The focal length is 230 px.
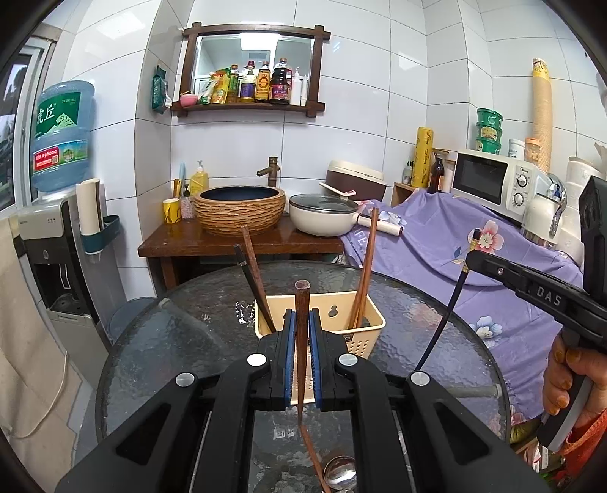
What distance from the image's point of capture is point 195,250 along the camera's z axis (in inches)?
30.41

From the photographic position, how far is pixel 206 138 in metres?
1.006

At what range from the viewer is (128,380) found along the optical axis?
0.264 m

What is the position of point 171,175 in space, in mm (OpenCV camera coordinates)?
(-694, -416, 1032)

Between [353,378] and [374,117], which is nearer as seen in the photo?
[353,378]

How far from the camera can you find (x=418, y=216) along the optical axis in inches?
39.69

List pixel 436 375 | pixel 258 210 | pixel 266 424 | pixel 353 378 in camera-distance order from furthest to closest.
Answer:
pixel 258 210
pixel 436 375
pixel 266 424
pixel 353 378

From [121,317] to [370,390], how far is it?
3.333ft

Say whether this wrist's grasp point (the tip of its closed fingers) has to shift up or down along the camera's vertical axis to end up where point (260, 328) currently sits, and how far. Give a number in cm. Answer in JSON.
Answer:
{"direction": "down", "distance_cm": 4.6}

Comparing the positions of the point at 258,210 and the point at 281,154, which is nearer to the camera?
the point at 258,210

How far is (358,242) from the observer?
898 mm

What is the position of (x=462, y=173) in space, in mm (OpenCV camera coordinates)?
(770, -393, 882)

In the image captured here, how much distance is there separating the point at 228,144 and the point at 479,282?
1258 mm

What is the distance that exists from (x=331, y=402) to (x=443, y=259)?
0.900 meters

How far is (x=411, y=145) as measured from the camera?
1.227 metres

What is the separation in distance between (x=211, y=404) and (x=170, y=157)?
50.06 inches

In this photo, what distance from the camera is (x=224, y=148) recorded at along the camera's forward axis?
1049mm

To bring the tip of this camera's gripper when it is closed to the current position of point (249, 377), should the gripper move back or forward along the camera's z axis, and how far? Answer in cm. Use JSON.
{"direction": "back", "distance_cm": 6.3}

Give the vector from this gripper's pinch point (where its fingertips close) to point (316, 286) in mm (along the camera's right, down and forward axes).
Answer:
(34, 48, 466)

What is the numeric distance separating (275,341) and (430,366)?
1.322 ft

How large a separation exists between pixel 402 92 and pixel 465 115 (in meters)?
0.419

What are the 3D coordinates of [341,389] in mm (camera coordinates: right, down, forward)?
(12, 44, 66)

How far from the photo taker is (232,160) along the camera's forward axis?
108.6 centimetres

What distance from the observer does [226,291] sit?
21.27 inches

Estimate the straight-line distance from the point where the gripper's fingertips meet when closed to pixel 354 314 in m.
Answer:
0.177

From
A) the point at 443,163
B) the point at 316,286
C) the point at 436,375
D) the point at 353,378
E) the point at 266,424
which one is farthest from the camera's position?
the point at 443,163

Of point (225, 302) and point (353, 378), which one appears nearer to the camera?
point (353, 378)
